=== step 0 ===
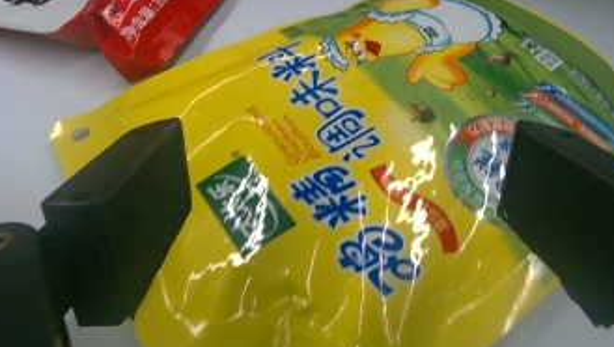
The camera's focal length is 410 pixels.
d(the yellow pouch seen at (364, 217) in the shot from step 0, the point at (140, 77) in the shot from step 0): 12 cm
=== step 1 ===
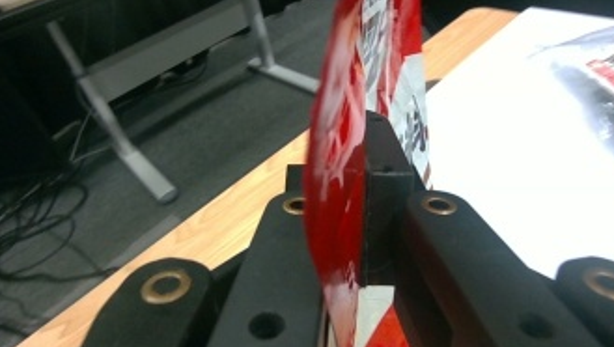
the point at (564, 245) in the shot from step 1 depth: 30 cm
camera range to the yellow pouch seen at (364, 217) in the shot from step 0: 13 cm
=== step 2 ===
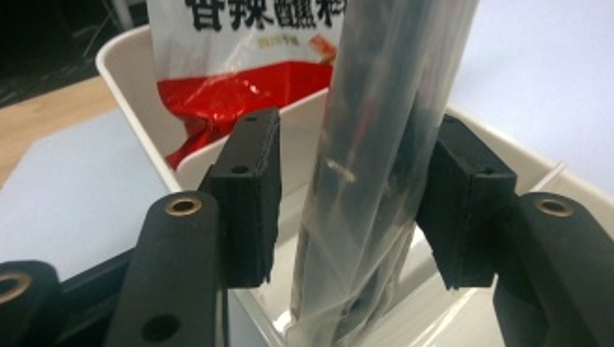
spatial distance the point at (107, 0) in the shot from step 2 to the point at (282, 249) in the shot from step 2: 165 cm
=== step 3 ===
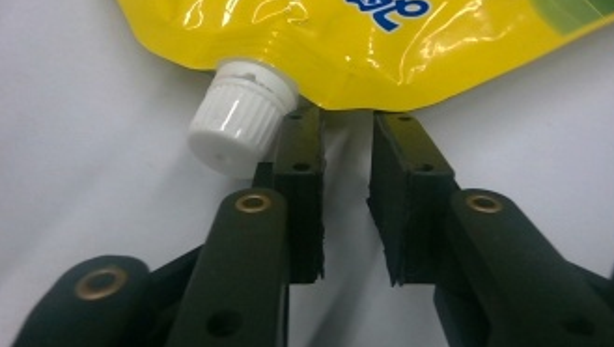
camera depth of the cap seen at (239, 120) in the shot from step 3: 9 cm
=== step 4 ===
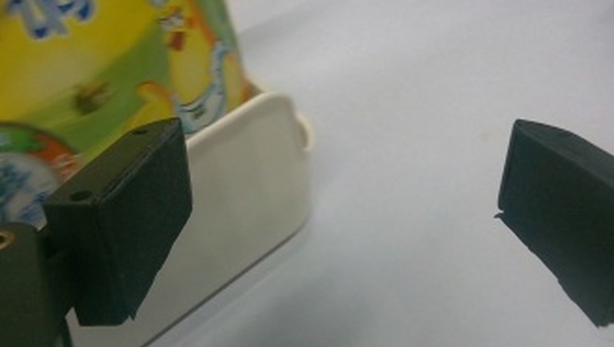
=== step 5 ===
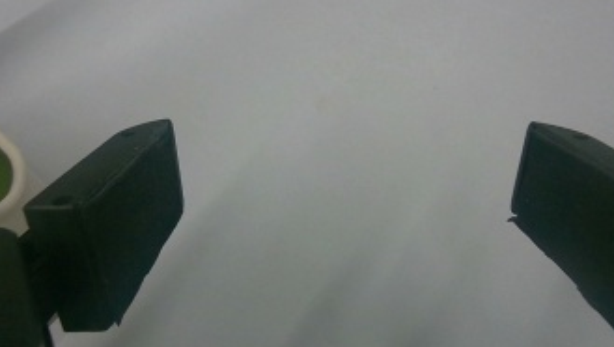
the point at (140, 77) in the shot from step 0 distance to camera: 18 cm
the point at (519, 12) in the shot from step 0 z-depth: 18 cm
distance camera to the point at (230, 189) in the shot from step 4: 15 cm
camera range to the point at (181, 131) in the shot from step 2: 18 cm
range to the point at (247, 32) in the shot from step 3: 10 cm
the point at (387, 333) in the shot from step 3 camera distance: 9 cm
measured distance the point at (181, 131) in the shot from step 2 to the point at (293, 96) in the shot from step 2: 6 cm
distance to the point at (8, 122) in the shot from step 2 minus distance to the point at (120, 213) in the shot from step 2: 10 cm
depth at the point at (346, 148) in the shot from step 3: 11 cm
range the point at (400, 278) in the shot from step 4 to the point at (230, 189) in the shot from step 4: 8 cm
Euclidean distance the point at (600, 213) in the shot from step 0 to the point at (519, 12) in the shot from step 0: 14 cm
